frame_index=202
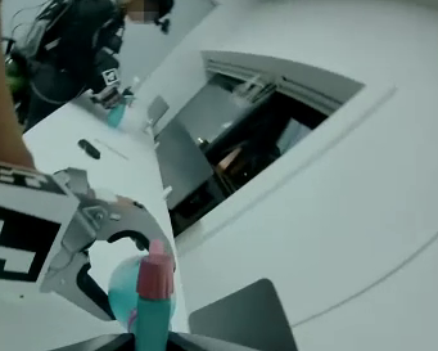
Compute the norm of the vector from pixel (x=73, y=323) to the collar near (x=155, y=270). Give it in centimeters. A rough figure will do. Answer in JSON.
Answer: {"value_cm": 30}
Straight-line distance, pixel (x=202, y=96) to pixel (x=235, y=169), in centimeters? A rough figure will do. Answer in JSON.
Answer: {"value_cm": 116}
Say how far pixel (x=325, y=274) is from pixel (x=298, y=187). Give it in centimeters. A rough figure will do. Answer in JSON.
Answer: {"value_cm": 32}
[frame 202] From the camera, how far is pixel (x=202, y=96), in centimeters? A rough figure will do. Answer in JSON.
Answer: {"value_cm": 232}
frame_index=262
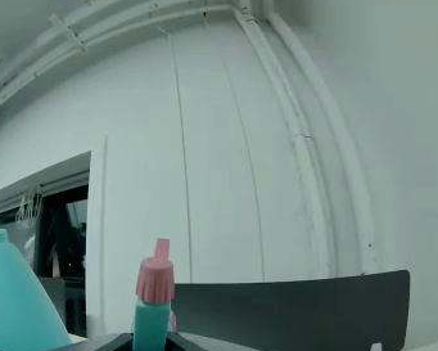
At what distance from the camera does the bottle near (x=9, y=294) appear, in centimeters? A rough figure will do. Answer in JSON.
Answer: {"value_cm": 5}
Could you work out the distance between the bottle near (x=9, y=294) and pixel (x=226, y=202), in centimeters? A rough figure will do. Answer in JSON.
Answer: {"value_cm": 82}
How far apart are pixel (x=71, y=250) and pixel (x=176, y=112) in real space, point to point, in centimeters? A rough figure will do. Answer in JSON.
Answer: {"value_cm": 134}
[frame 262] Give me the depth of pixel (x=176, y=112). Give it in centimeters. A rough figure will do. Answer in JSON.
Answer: {"value_cm": 108}
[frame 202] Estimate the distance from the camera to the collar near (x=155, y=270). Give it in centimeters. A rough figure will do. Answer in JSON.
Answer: {"value_cm": 7}
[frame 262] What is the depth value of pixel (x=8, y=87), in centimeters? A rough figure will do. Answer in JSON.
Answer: {"value_cm": 118}
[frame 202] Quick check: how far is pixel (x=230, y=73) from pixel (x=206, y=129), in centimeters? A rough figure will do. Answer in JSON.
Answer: {"value_cm": 59}
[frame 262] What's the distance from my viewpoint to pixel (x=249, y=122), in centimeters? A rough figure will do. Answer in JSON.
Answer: {"value_cm": 102}
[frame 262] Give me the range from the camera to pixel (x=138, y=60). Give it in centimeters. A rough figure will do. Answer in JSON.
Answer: {"value_cm": 135}
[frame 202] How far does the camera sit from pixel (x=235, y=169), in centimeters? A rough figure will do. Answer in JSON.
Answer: {"value_cm": 161}
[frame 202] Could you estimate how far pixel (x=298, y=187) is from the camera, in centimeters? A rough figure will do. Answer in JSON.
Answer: {"value_cm": 75}
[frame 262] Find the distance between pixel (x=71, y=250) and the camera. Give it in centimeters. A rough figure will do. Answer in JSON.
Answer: {"value_cm": 118}
